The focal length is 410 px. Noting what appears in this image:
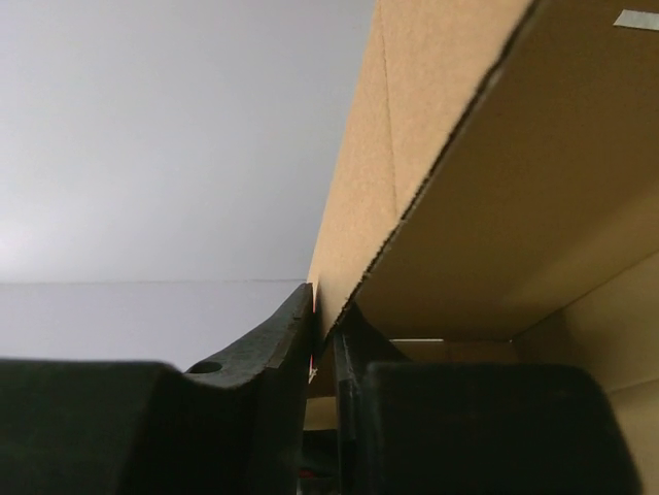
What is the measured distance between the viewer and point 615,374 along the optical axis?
0.766 feet

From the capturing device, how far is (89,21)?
447 mm

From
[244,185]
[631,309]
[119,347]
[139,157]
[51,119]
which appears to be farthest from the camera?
[119,347]

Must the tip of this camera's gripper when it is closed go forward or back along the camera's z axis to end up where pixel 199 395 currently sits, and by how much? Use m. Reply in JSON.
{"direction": "back", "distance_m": 0.107}

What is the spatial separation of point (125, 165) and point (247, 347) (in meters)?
0.63

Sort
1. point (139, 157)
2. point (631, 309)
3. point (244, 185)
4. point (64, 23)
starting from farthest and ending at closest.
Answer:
point (244, 185)
point (139, 157)
point (64, 23)
point (631, 309)

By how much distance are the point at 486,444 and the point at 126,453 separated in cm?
2.7

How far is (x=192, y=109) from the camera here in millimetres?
556

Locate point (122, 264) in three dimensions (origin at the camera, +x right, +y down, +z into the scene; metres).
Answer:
(-0.444, 0.039, 0.832)

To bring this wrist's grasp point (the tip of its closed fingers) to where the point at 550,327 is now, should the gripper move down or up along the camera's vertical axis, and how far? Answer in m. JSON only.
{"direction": "down", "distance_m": 0.039}

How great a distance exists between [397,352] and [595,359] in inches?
8.79

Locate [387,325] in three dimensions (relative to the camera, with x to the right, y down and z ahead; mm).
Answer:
(32, 51, 258)

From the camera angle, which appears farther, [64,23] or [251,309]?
[251,309]

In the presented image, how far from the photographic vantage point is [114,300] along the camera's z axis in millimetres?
842

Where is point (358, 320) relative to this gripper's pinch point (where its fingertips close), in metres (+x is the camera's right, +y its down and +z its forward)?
(0.011, 0.001, -0.042)

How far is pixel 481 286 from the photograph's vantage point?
0.741 ft

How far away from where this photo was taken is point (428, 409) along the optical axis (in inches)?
1.24

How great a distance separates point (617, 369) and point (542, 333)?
59mm

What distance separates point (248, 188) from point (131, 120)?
0.679ft

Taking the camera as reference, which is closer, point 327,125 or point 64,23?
point 64,23

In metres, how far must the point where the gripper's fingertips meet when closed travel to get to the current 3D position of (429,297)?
0.10

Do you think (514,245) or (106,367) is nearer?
(106,367)

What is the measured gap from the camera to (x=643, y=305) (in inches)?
8.65

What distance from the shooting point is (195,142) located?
1.978 feet

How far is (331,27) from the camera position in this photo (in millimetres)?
485

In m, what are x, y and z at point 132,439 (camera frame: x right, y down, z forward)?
(-0.016, 0.015, 0.031)

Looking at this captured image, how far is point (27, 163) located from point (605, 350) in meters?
0.74
